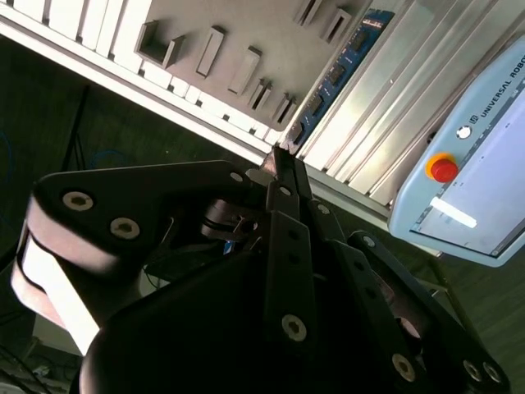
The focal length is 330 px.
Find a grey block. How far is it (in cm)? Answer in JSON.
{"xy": [216, 36], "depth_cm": 36.8}
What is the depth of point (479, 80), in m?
0.36
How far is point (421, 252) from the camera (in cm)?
155.2
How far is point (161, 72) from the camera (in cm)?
40.7
